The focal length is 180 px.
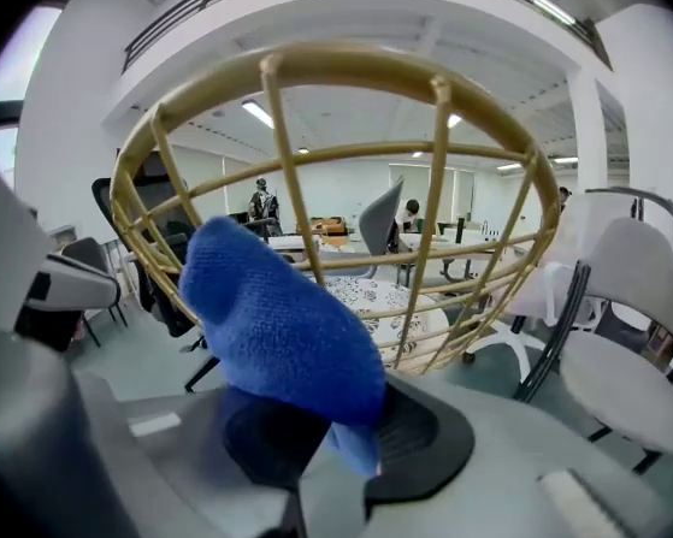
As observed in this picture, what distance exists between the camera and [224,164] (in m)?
3.921

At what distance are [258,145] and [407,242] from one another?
16.914 ft

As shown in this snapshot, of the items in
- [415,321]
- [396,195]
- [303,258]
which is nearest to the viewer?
[415,321]

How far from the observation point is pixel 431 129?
321.9 cm

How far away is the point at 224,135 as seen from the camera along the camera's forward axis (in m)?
3.321

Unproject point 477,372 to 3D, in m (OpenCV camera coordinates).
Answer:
(0.632, 0.467, 0.609)

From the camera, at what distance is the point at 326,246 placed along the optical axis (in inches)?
125.90

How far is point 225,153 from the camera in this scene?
12.174 ft

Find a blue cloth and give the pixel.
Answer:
(279, 325)

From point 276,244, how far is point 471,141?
5.257 m

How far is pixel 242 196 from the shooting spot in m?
4.920

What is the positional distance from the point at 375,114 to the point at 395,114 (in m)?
0.408

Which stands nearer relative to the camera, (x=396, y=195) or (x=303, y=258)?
(x=396, y=195)

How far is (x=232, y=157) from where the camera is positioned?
398.5 cm

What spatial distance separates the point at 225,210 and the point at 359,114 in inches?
150.28

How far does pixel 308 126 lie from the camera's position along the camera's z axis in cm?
347.2

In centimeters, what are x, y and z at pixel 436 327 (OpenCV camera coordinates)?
(17.6, 10.4, 28.3)
